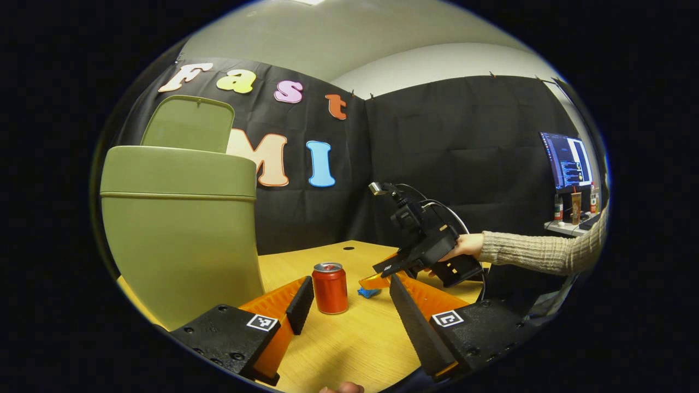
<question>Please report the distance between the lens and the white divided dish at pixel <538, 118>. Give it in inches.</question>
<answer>No white divided dish visible</answer>
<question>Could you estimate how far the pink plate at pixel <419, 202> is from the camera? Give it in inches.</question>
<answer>Not in frame</answer>
